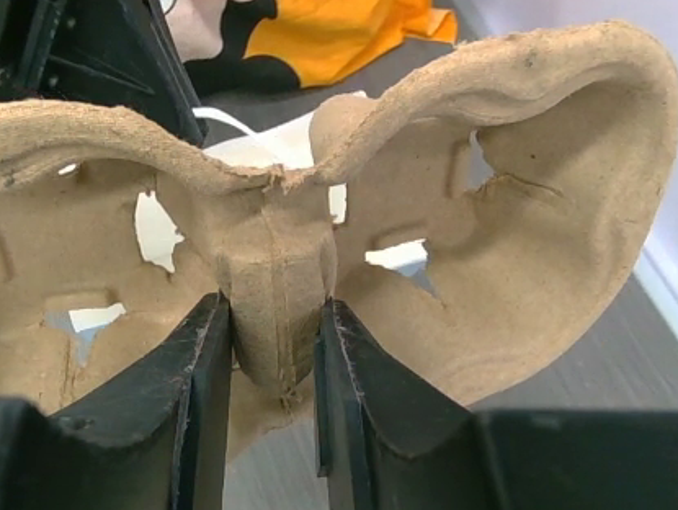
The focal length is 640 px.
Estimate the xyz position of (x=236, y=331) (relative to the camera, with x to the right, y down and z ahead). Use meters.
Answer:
(-0.023, 0.017, 0.141)

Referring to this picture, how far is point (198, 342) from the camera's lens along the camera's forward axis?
0.11m

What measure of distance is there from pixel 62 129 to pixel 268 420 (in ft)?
0.28

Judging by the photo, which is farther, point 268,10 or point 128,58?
point 268,10

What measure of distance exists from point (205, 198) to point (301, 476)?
0.48 metres

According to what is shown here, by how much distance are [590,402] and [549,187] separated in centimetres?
49.3

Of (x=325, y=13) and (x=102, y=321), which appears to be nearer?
(x=102, y=321)

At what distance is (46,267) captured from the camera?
16.2 centimetres

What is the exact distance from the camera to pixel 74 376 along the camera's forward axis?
6.70 inches

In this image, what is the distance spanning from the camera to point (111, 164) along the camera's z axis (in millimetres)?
139

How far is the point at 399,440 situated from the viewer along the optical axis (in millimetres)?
66

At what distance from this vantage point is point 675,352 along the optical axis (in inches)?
25.70

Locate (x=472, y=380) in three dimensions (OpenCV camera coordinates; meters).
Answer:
(0.038, 0.035, 0.186)

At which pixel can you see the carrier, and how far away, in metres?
[517, 221], 0.195 metres

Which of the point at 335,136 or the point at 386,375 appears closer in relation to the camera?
the point at 386,375

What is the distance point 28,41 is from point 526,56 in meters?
0.22

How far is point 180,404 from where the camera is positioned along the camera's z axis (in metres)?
0.08

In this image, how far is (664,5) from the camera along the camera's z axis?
0.60 metres
